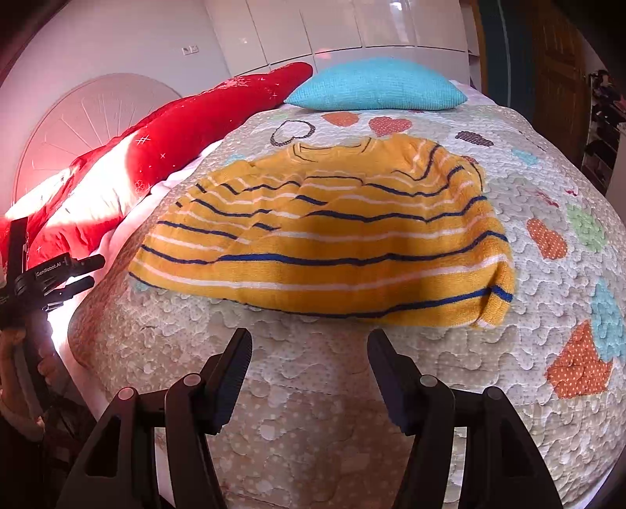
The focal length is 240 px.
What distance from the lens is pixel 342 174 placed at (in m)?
0.24

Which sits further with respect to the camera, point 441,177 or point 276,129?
point 276,129

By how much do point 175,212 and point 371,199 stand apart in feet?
0.83

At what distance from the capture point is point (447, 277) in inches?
5.18

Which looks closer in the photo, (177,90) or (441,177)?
(441,177)

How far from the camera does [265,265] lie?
0.17 metres

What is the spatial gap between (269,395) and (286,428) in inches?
1.03

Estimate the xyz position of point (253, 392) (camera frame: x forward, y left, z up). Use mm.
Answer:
(147, 38, -84)

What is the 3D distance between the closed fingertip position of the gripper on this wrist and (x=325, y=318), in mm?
46

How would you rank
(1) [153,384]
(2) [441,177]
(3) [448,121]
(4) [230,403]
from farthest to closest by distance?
1. (3) [448,121]
2. (2) [441,177]
3. (1) [153,384]
4. (4) [230,403]

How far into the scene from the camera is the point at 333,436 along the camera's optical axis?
118mm

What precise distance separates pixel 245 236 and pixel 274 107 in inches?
32.67

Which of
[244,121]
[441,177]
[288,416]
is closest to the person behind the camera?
[288,416]

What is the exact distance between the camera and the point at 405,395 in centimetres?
6.6

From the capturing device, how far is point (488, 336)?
0.13 m

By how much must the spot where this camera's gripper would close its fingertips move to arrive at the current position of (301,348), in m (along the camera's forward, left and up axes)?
(0.033, 0.006, -0.018)

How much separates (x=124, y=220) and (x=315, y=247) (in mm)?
549

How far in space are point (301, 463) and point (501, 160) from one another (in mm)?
439

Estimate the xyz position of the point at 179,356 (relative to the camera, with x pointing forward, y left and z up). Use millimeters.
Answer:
(179, 113, -76)

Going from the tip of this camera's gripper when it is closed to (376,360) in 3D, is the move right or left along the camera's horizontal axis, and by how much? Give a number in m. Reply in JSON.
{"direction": "right", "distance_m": 0.027}

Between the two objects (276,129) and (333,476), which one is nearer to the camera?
(333,476)

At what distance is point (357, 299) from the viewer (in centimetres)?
14.9

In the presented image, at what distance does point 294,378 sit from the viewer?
0.15 metres

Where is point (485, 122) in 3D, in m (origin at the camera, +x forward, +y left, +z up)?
(0.348, -0.392, 0.328)

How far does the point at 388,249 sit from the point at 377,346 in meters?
0.08

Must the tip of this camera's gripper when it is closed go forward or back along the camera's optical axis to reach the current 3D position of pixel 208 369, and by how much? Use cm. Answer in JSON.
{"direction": "back", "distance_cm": 4.5}

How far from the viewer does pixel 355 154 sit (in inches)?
12.39
